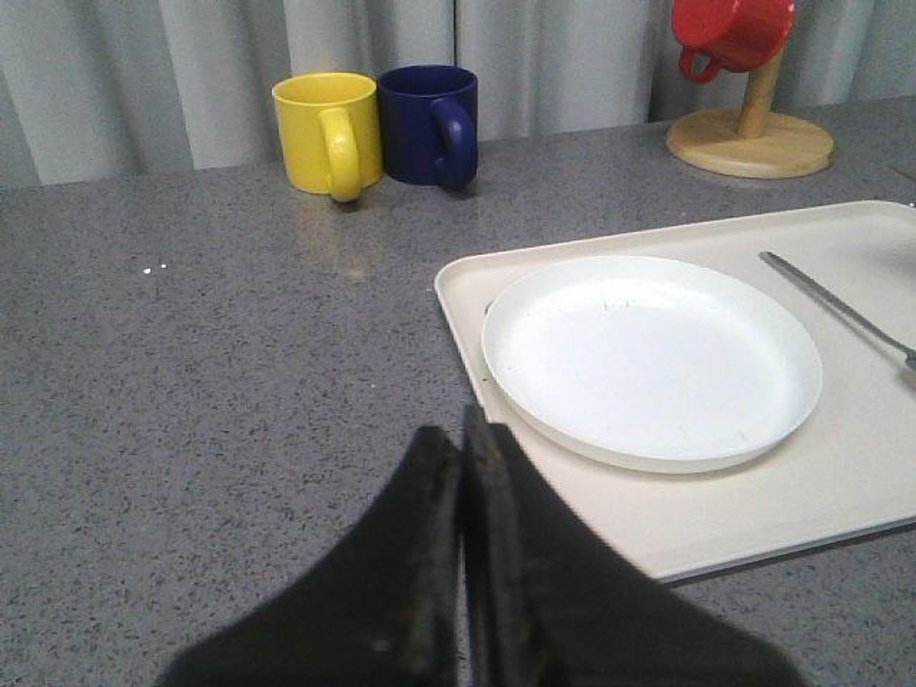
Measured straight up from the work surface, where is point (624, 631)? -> Measured up from the work surface, point (624, 631) is at 205mm.
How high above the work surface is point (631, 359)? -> Relative to the work surface, the height of point (631, 359) is 0mm.
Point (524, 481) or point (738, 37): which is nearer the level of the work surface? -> Of point (524, 481) and point (738, 37), point (738, 37) is lower.
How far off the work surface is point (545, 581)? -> Measured up from the work surface, point (545, 581) is at 201mm.
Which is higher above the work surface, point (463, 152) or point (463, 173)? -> Of point (463, 152) and point (463, 173), point (463, 152) is higher.
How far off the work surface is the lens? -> The lens's height over the work surface is 264mm.
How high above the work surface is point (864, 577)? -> Relative to the work surface, the height of point (864, 577) is 0mm.
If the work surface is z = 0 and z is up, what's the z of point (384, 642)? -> Relative to the work surface, the height of point (384, 642) is 207mm.
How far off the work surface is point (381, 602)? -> Measured up from the work surface, point (381, 602) is at 203mm.
